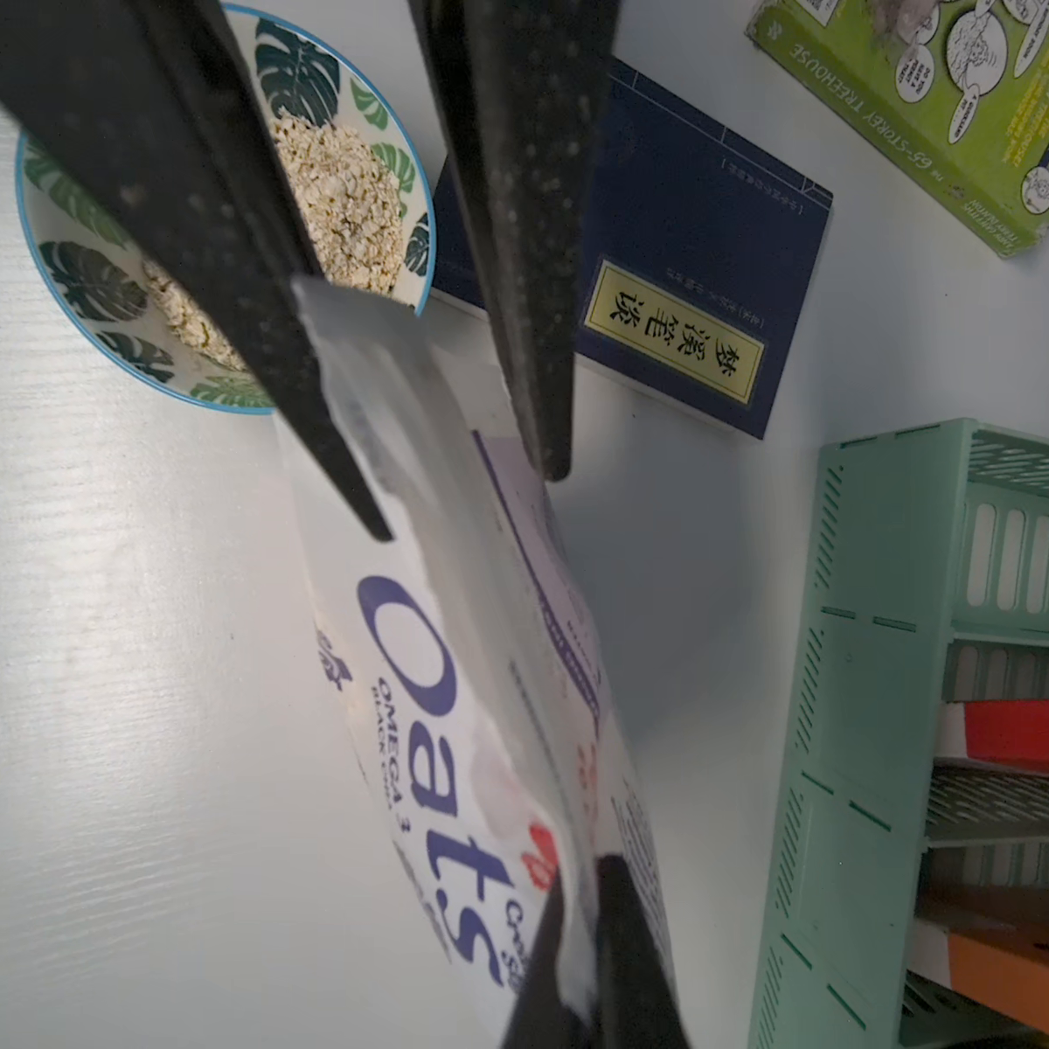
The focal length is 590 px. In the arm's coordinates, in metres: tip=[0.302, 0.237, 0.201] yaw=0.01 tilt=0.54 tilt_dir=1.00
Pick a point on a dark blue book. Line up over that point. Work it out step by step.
Dark blue book: at (705, 220)
Spot straight below the gripper: (454, 650)
Offset right in the image: about 0.124 m
Offset up in the image: about 0.201 m
Image right, in the arm's axes = (cos(yaw), sin(yaw)) = (cos(0.01), sin(0.01)) = (1.000, 0.010)
Image up, in the arm's axes = (-sin(yaw), cos(yaw)) = (-0.010, 1.000)
Move = offset right * image right + offset up * image up = 0.124 * (1.000, 0.010) + 0.201 * (-0.010, 1.000) = (0.122, 0.202) m
New position = tip + move = (0.302, 0.237) + (0.122, 0.202) = (0.424, 0.439) m
Distance to move = sqrt(0.122^2 + 0.202^2) = 0.236 m
Lined up already (within 0.02 m)? 0.236 >= 0.02, so no
